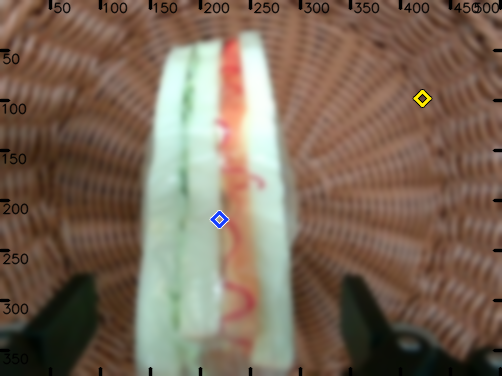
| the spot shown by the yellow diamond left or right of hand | Right. |
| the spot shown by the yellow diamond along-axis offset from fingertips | 3.3 in. |
